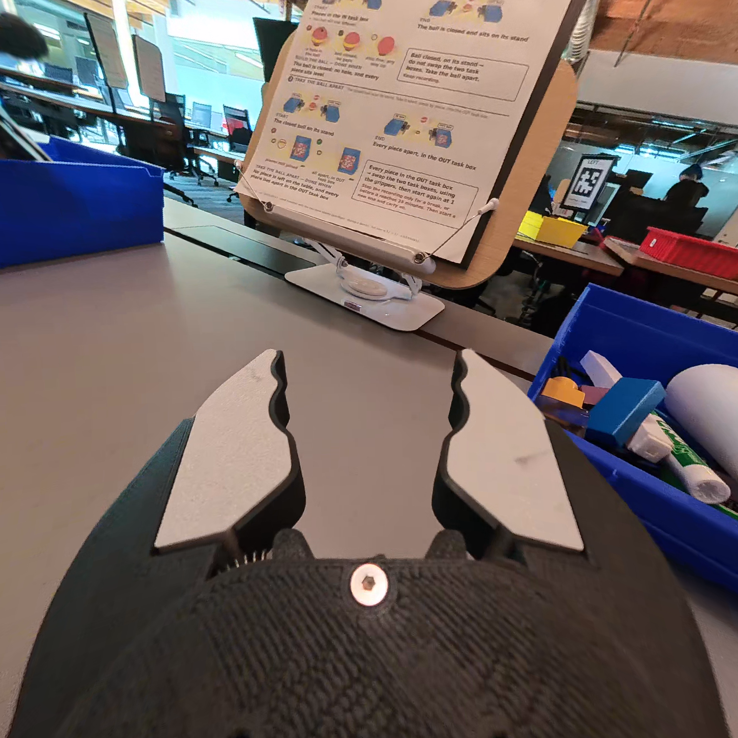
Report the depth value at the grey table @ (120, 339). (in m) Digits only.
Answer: 0.28
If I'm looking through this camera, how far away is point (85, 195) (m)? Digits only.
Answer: 0.36
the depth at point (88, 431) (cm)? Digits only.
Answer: 20
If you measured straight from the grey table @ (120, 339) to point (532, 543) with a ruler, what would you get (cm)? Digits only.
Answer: 34
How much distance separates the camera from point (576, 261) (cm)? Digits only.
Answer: 130
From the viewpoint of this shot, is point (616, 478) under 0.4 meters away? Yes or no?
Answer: Yes.
